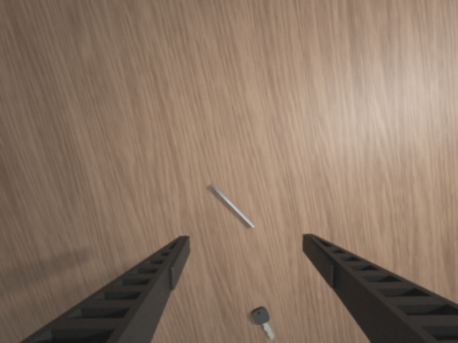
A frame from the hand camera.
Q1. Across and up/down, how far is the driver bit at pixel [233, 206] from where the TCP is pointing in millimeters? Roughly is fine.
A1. left by 8 millimeters / up by 6 millimeters

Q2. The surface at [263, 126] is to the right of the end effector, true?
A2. yes

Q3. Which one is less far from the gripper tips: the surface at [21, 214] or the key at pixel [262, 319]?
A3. the key at pixel [262, 319]

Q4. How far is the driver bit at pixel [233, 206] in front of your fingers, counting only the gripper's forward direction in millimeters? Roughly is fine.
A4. ~72 millimeters

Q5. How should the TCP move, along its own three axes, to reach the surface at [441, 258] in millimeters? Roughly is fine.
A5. right by 262 millimeters / down by 66 millimeters / forward by 84 millimeters

